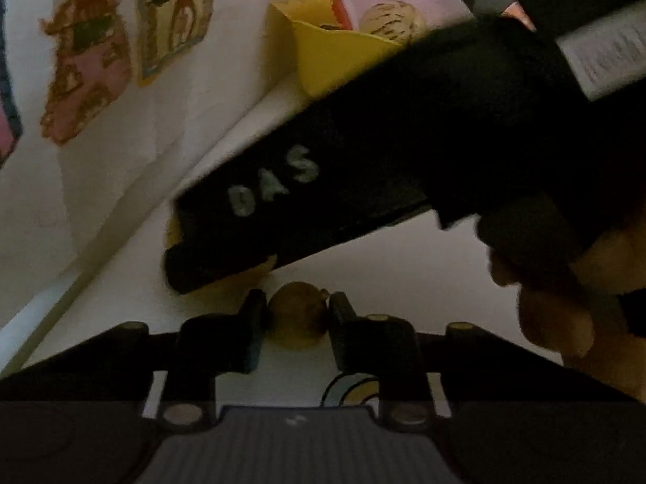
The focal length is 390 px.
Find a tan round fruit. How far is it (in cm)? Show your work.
Pixel: (297, 306)
Endpoints: (297, 349), (298, 281)
Size in the image = sqrt((298 - 297)^2 + (349 - 281)^2) = 68 px
Actual size: about 2.7 cm
Depth = focal length * actual size / size in the image = 390 * 2.7 / 68 = 15.5 cm
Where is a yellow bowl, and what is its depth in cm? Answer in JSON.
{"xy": [329, 56], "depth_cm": 28.8}
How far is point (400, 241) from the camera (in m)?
0.229
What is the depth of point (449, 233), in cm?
24.2
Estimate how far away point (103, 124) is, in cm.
12.9
